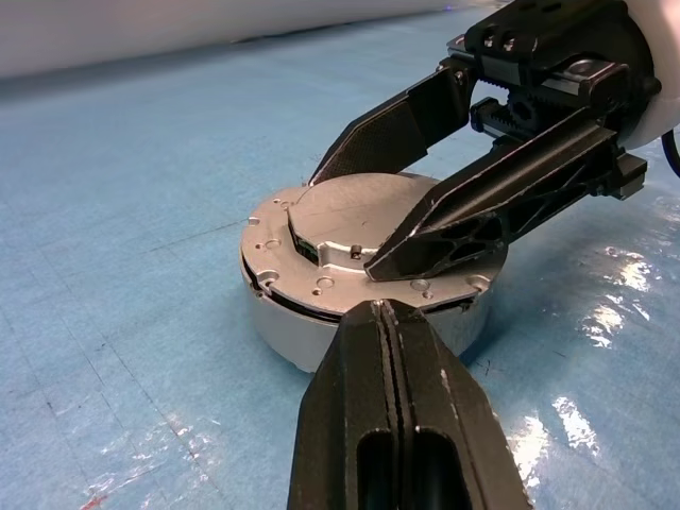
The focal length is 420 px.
Q1. Under 9 in from the camera, the motor housing @ <319, 338>? (Y/N)
A1. Y

Q2. Find the distance between point <306, 187> and the camera.
A2. In this image, the depth of point <306, 187> is roughly 6.4 in.

Q3. Find the depth of point <590, 268>.
A3. From the lens, point <590, 268> is about 7.5 in away.

Q4. nearer the camera? point <125, 188> or point <41, 354>
A4. Of point <125, 188> and point <41, 354>, nearest the camera position is point <41, 354>.

Q5. Is point <259, 385> farther from the camera than point <136, 151>? (Y/N)
A5. N

